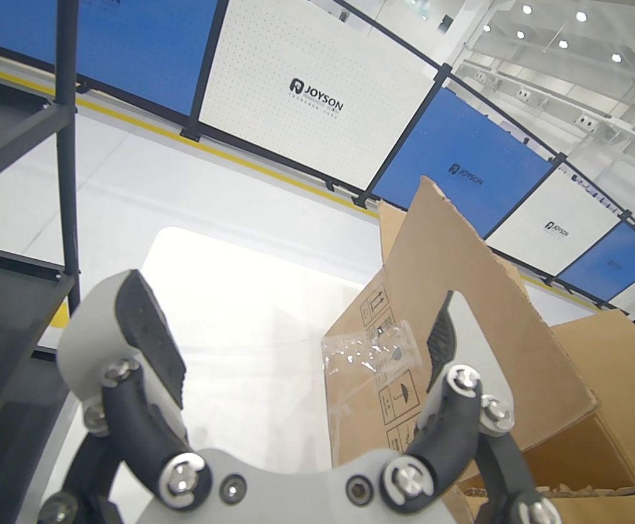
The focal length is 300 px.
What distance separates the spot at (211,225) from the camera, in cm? I'd estimate 158.6cm.
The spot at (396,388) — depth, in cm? 27.8cm from the camera.
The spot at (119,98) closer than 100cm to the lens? no
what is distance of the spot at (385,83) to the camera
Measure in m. Its depth is about 2.161m.
